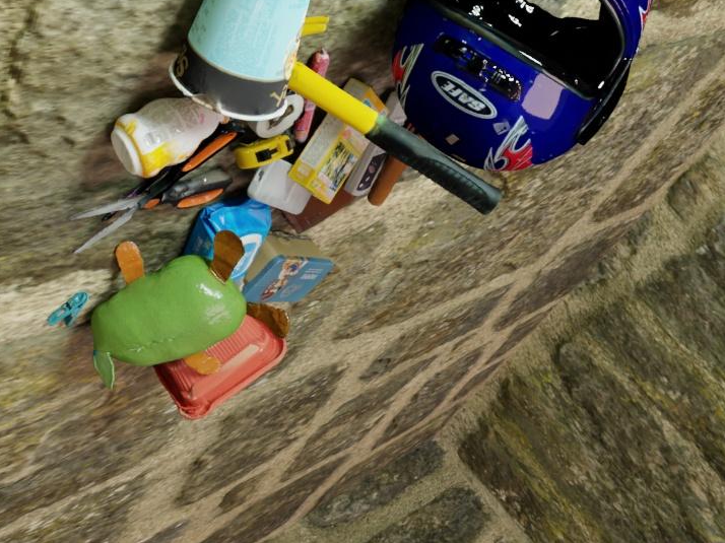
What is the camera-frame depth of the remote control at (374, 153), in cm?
120.1
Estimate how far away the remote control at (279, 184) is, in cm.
111.1
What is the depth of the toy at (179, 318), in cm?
109.4
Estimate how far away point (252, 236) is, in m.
1.12
